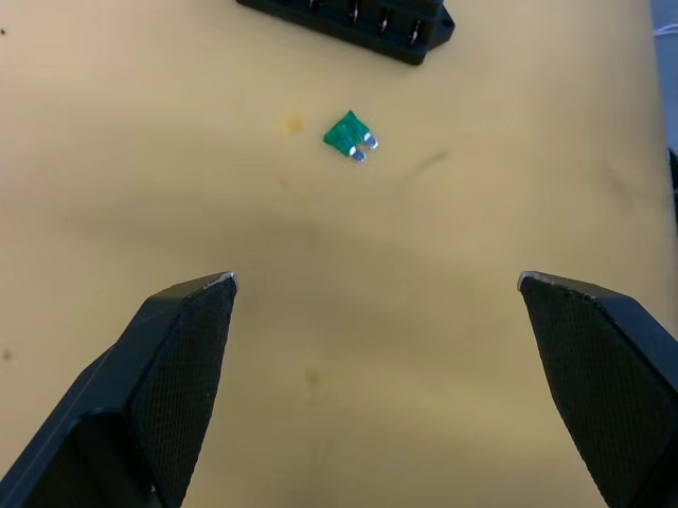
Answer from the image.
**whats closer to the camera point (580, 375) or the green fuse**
point (580, 375)

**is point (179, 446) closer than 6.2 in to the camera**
Yep

